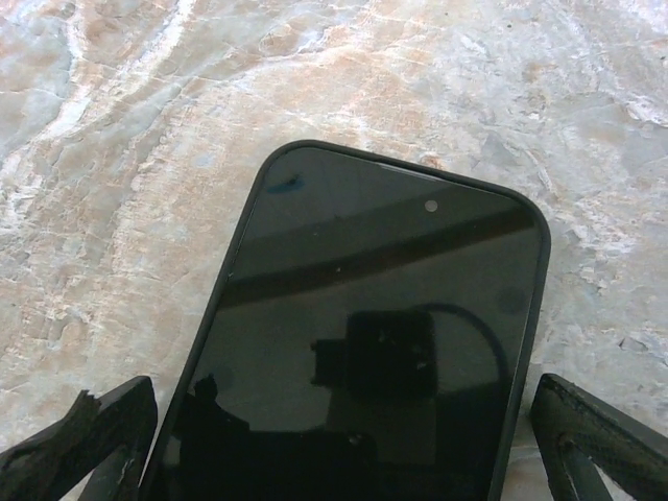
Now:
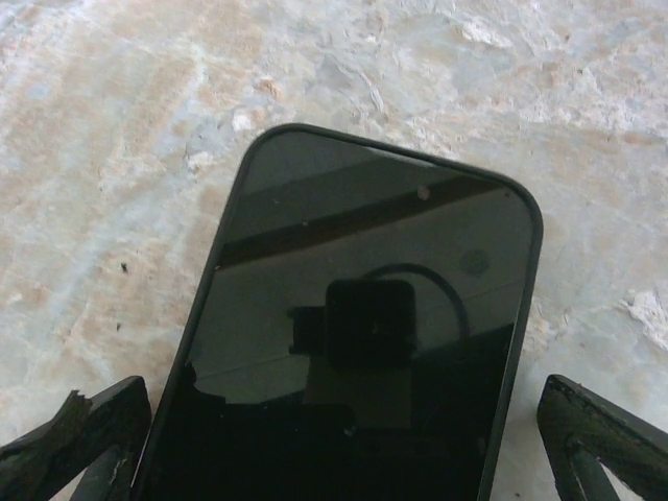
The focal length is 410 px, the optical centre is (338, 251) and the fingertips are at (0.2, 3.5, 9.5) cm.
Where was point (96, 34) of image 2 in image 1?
[259, 106]
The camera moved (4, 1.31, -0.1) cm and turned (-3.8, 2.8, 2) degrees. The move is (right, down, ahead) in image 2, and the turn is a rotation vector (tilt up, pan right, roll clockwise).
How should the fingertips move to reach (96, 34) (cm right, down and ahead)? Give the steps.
Match in image 1: (259, 106)
Lens distortion: small
Corrected for the turn = (259, 106) rotated by (3.8, -2.8, -2) degrees = (230, 76)
Shift in x = 230 − 96 = 134 px
Pixels from centre = 230 − 338 = -108 px
Depth = (focal length × move right − pixels from centre × move ahead) ÷ shift = (410 × 4 − (-108) × (-0.1)) ÷ 134 = (1640 − 10.8) ÷ 134 = 1629.2 ÷ 134 = 12.2 cm
Right of the camera = (x − centre x) × depth ÷ focal length = (96 − 338) × 12.2 ÷ 410 = -7.2 cm
Down from the camera = (y − centre y) × depth ÷ focal length = (34 − 251) × 12.2 ÷ 410 = -6.5 cm
From the fingertips = (right, down, depth) − fingertips = (-7.2, -6.5, 12.2) − (0.2, 3.5, 9.5) = (-7.4, -10.0, 2.7) cm
Is that point where the fingertips would close? no
